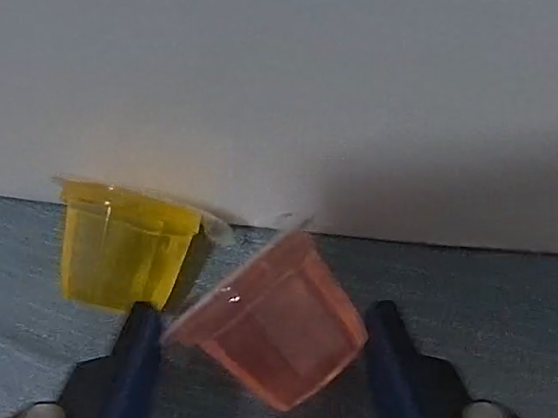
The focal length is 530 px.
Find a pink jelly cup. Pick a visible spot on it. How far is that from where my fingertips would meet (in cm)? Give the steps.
Where the fingertips would meet: pixel (263, 324), depth ≈ 12.9 cm
Pink jelly cup: pixel (279, 334), depth ≈ 10.9 cm
Forward = object depth - fingertip depth = 10.9 - 12.9 = -2.0 cm
Right of the fingertips ≈ 0.3 cm
Down from the fingertips ≈ -0.3 cm
Straight-line distance = √(forward² + right² + down²) = √((-2.0)² + 0.3² + (-0.3)²) = 2.0 cm
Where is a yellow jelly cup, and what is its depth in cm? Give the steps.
Location: (123, 253)
Opposite edges: (63, 236), (182, 267)
Span in the image = √((182 - 63)² + (267 - 236)²) = 123 px
Actual span ≈ 3.3 cm
Distance = focal length × actual span / span in the image = 530 × 3.3 / 123 = 14.2 cm
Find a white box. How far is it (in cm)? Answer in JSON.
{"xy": [355, 17], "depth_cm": 8.4}
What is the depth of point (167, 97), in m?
0.109
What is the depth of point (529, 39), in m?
0.079
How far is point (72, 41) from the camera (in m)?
0.101
